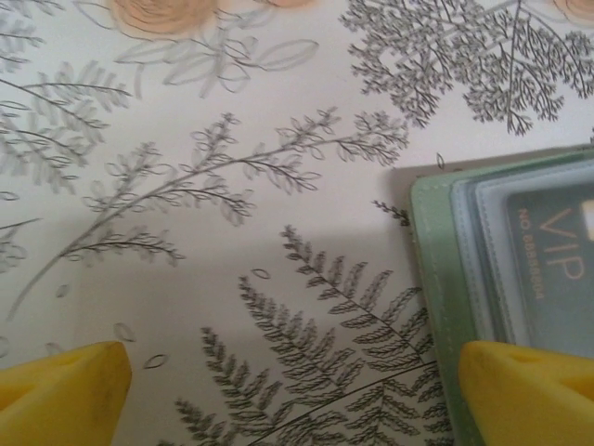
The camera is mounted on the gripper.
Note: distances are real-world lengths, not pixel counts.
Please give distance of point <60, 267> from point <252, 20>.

9.8cm.

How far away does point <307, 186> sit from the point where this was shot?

11.1cm.

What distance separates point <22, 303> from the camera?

10.4cm.

